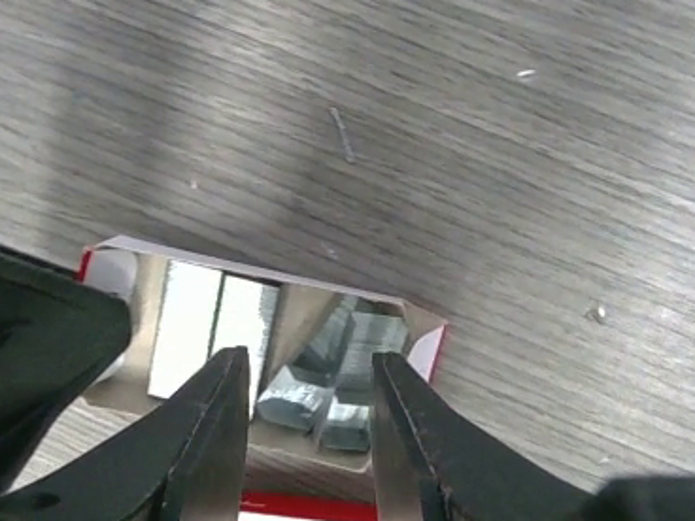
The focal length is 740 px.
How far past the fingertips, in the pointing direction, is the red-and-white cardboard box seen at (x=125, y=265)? 30 mm more.
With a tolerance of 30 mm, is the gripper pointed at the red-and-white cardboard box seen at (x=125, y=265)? no
